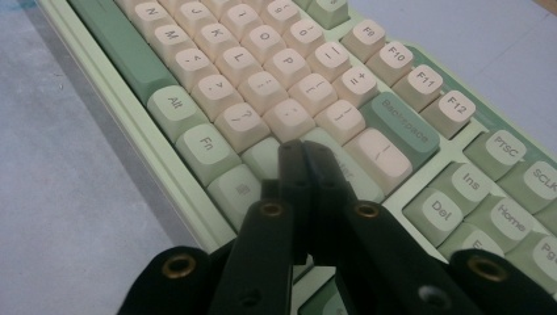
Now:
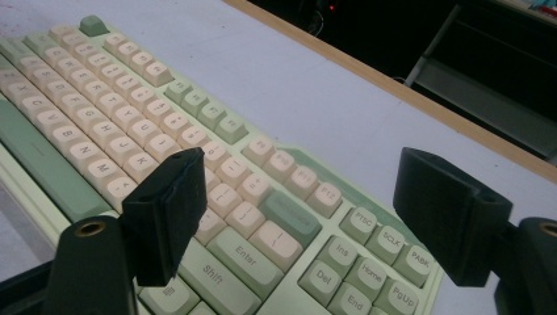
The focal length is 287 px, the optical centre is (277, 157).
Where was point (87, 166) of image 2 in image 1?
[153, 29]
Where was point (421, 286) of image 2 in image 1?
out of view
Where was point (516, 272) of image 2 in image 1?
on the gripper
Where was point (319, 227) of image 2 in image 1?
[437, 148]
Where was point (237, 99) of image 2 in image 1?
out of view
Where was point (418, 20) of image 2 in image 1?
out of view
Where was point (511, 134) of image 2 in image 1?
out of view
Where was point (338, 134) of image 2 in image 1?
[455, 45]
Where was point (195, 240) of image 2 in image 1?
[277, 136]
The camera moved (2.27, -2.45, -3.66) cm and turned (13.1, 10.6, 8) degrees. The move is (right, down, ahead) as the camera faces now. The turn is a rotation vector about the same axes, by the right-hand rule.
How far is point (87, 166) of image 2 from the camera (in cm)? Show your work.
In image 1: (153, 29)
Lens distortion: small
Without the rotation = (153, 29) rotated by (-13.1, -10.6, -8) degrees = (82, 115)
Shift in y = 115 - 166 = -51 px
Pixels from centre = 115 - 157 = -42 px
Depth = (focal length * move down - pixels from centre * move ahead) / shift = (287 * (-2.45) - (-42) * (-3.66)) / (-51) = (-703.15 - 153.72) / (-51) = -856.87 / (-51) = 16.8 cm
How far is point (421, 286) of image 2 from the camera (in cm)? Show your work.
In image 1: out of view, so can't triangulate
Depth: about 16.6 cm
